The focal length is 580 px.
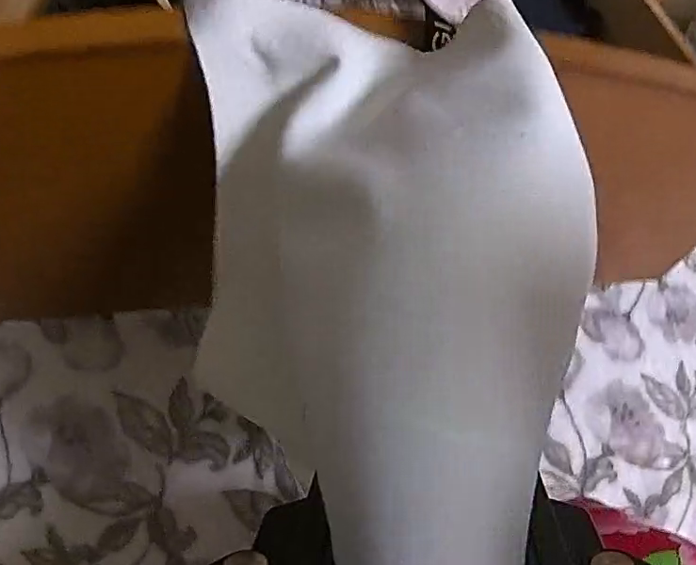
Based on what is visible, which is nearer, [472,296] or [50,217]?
[472,296]

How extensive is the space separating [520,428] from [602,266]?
0.241 metres

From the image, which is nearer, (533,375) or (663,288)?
(533,375)

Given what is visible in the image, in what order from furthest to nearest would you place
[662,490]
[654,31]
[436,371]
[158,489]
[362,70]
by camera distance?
[662,490], [158,489], [654,31], [362,70], [436,371]

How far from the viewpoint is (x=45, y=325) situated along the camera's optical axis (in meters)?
0.366

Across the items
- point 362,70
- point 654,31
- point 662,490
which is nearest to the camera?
point 362,70

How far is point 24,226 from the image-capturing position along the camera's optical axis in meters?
0.188

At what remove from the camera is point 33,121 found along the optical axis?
14.9 cm

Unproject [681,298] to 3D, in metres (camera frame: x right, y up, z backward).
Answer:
(0.312, -0.012, -0.479)

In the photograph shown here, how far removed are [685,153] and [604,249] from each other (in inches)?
3.03

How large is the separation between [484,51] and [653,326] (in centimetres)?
41.7

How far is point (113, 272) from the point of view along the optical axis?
226 millimetres

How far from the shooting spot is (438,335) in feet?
0.276

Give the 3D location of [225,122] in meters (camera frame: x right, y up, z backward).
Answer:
(-0.031, 0.040, -0.140)

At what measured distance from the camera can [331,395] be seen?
8.7 centimetres

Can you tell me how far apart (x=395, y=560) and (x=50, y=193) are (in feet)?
0.540

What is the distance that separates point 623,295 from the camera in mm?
466

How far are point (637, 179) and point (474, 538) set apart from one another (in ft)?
0.664

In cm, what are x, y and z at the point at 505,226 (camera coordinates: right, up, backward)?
(2.6, 0.9, -9.3)

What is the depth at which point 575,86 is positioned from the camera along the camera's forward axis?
17.4cm

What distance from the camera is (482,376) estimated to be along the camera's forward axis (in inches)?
3.28

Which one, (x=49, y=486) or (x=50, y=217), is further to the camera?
(x=49, y=486)

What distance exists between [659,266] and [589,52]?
18.3cm
